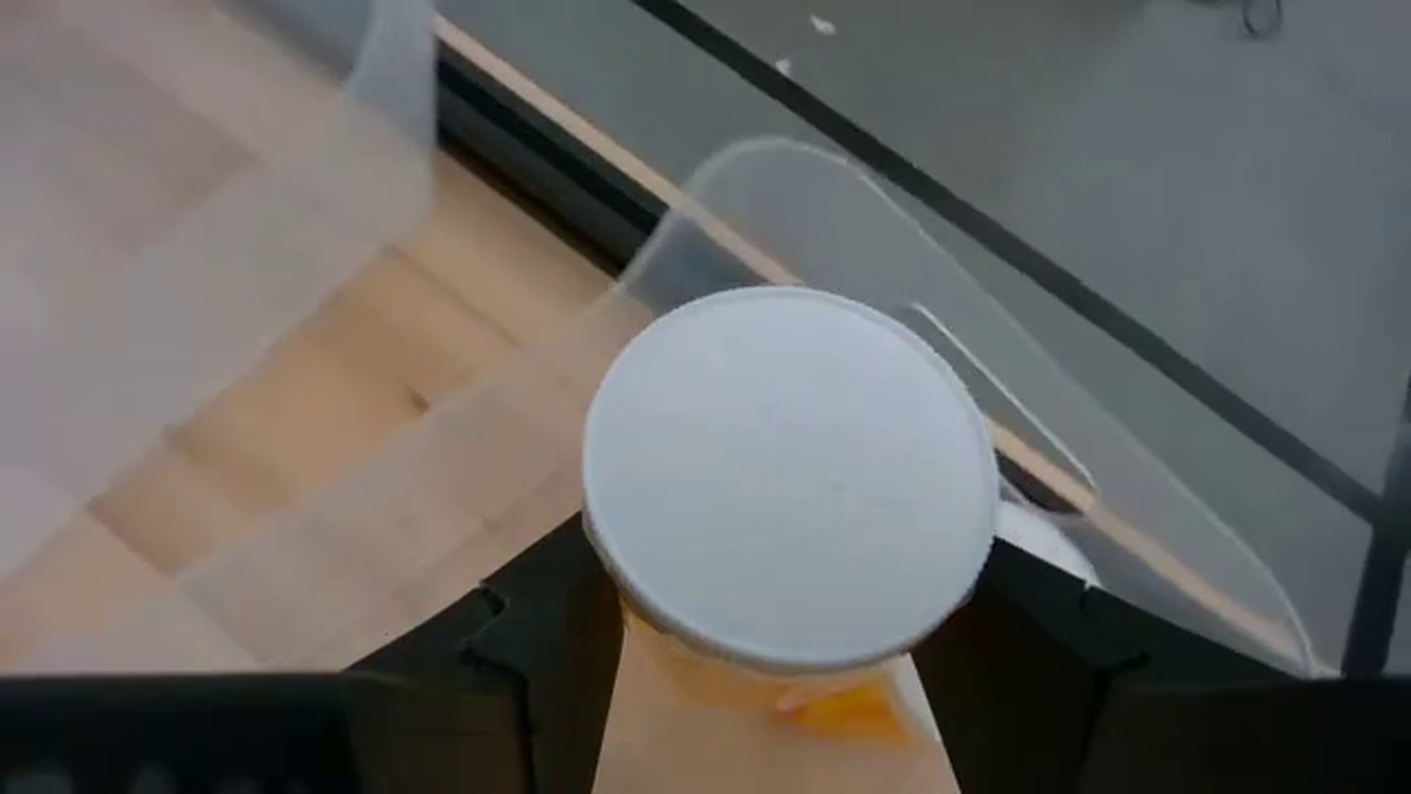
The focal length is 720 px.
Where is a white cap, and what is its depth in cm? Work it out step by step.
Position in the image: (790, 477)
Endpoints: (585, 479), (997, 479)
Span in pixels = 997 - 585 = 412 px
True span: about 4.5 cm
Depth = focal length * true span / span in pixels = 720 * 4.5 / 412 = 7.9 cm
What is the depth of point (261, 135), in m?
0.208
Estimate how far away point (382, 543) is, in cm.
17.1
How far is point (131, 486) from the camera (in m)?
0.165
